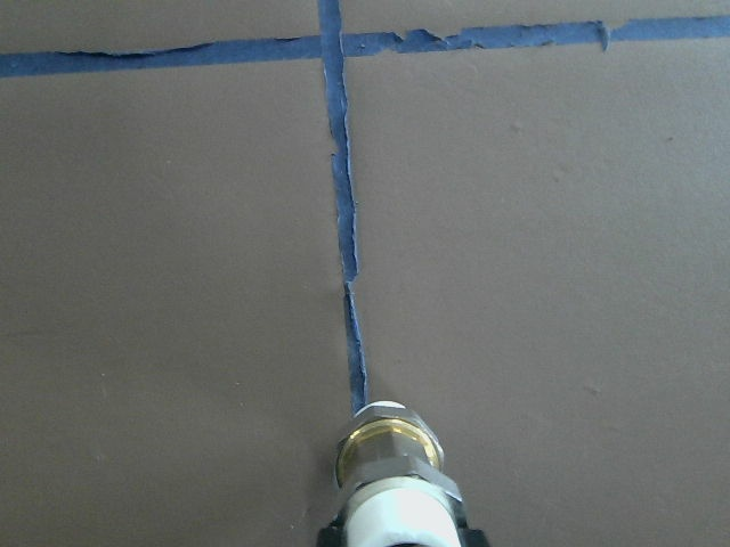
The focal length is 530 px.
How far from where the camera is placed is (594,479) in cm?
24.6

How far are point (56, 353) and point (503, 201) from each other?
20.6 cm

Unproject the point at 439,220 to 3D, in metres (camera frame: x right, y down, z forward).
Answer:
(0.033, -0.025, 0.239)

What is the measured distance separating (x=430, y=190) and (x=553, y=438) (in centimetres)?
12.7

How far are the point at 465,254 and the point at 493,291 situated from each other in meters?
0.021

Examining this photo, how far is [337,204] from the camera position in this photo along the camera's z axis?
0.770 ft

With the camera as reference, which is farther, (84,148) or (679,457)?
(679,457)

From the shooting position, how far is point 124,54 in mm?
227

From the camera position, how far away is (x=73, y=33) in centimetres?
22.5

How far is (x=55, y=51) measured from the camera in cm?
22.4

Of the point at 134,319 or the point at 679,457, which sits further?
the point at 679,457

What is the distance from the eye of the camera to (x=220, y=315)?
0.760 feet

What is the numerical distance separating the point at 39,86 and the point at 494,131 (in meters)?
0.198

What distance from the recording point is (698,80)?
9.74 inches

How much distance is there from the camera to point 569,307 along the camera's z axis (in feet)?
0.800

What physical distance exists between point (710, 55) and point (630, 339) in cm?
13.9

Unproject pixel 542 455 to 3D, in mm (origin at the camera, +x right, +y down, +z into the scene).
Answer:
(81, 82, 244)

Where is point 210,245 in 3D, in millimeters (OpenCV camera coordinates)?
(-67, -14, 231)

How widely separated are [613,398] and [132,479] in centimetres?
21.8

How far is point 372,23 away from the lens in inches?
9.25

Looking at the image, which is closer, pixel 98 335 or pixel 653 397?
pixel 98 335
